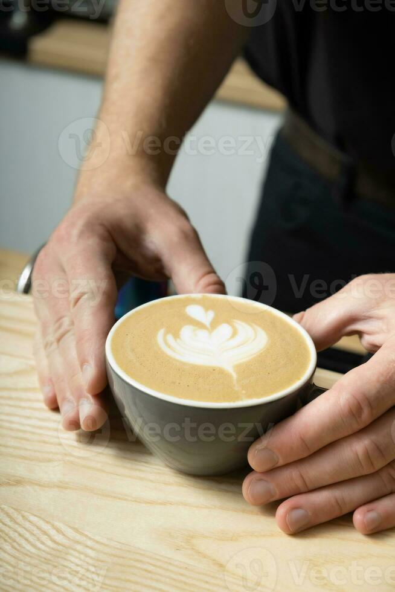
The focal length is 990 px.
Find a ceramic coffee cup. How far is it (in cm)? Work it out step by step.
Position in the image: (203, 421)
Edges: (125, 419), (321, 390)
Apparent size = √((321 − 125)² + (419 − 390)²) = 198 px
Physical size ≈ 9.3 cm
Depth = focal length × physical size ÷ apparent size = 990 × 9.3 ÷ 198 = 46.5 cm
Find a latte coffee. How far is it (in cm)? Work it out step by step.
Position in the image: (210, 349)
Edges: (112, 342), (310, 356)
Apparent size = √((310 − 112)² + (356 − 342)²) = 198 px
Physical size ≈ 9.9 cm
Depth = focal length × physical size ÷ apparent size = 990 × 9.9 ÷ 198 = 49.5 cm
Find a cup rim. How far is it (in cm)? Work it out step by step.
Position in the image: (212, 404)
Edges: (107, 357), (315, 364)
Apparent size = √((315 − 107)² + (364 − 357)²) = 208 px
Physical size ≈ 9.8 cm
Depth = focal length × physical size ÷ apparent size = 990 × 9.8 ÷ 208 = 46.6 cm
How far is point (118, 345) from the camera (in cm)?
48.8
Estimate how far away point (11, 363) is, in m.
0.561
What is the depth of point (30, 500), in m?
0.471
